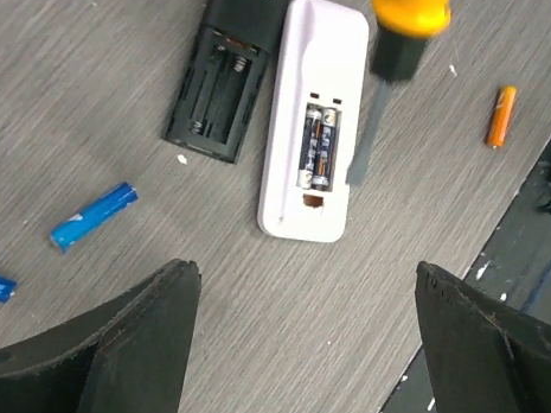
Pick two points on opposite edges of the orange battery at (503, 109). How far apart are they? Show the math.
Actual size ≈ 4.5 cm
Edges: (494, 147), (509, 85)
Size in the image = √((509 − 494)² + (147 − 85)²) = 64 px
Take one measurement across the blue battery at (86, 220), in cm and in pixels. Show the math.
Actual size ≈ 4.2 cm
Edges: (54, 243), (132, 187)
Size in the image = √((132 − 54)² + (243 − 187)²) = 96 px
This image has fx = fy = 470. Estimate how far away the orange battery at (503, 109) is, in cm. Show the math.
Distance = focal length × actual size ÷ size in the image = 470 × 4.5 ÷ 64 = 33.0 cm
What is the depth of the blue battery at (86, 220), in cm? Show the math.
Distance = focal length × actual size ÷ size in the image = 470 × 4.2 ÷ 96 = 20.6 cm
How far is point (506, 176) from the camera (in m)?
0.331
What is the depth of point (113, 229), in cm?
22.8
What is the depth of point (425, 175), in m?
0.302
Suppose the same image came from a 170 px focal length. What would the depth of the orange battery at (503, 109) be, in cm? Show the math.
Distance = focal length × actual size ÷ size in the image = 170 × 4.5 ÷ 64 = 12.0 cm
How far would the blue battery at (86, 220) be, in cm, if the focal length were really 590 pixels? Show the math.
Distance = focal length × actual size ÷ size in the image = 590 × 4.2 ÷ 96 = 25.8 cm
